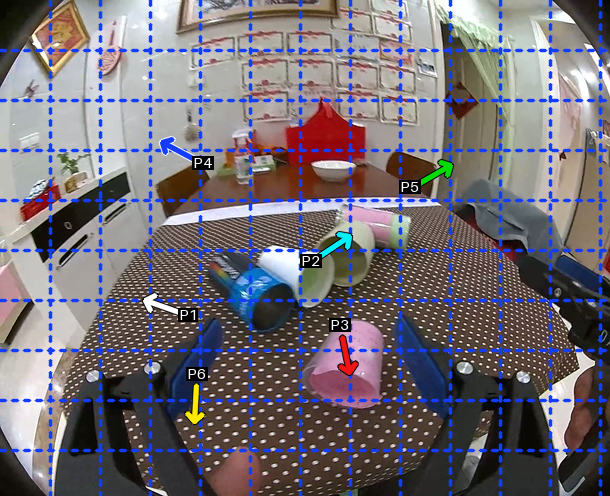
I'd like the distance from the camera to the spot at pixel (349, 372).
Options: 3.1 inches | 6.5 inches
6.5 inches

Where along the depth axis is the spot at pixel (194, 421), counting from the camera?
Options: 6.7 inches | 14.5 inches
6.7 inches

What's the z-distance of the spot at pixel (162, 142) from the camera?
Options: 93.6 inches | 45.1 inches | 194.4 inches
45.1 inches

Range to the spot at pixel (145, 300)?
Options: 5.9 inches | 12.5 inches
12.5 inches

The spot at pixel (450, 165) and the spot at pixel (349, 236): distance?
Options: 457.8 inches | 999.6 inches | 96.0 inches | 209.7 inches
96.0 inches

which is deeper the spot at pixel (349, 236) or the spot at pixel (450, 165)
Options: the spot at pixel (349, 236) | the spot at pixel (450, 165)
the spot at pixel (450, 165)

